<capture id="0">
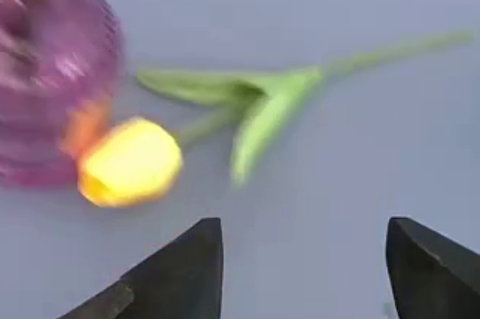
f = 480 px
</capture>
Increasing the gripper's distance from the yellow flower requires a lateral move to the right.
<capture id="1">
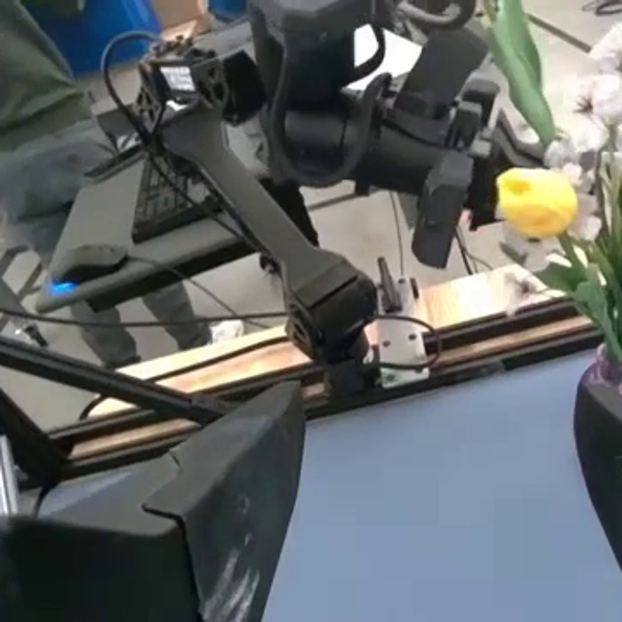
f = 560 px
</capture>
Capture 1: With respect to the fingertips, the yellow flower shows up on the right side of the frame.
